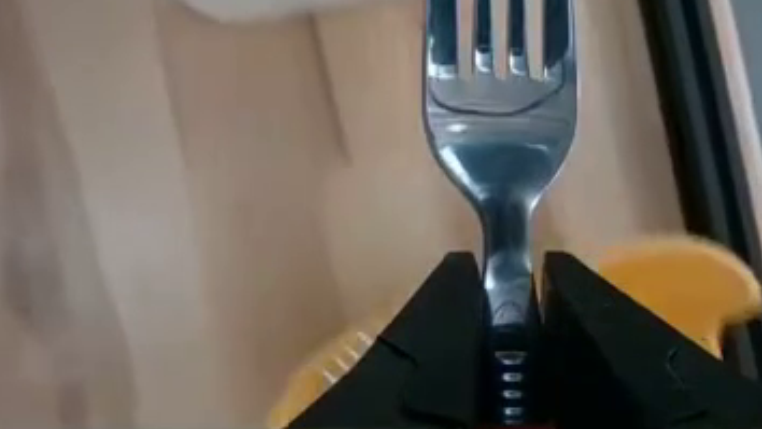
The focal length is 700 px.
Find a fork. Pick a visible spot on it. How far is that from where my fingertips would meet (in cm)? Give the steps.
Where the fingertips would meet: at (524, 288), depth ≈ 10.9 cm
Fork: at (496, 113), depth ≈ 10.2 cm
Forward = object depth - fingertip depth = 10.2 - 10.9 = -0.7 cm
Right of the fingertips ≈ -0.5 cm
Down from the fingertips ≈ -2.7 cm
Distance = sqrt(forward^2 + right^2 + down^2) = sqrt((-0.7)^2 + (-0.5)^2 + (-2.7)^2) = 2.8 cm
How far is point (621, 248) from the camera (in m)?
0.194
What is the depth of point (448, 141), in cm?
10.2
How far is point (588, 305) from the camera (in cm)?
8.5
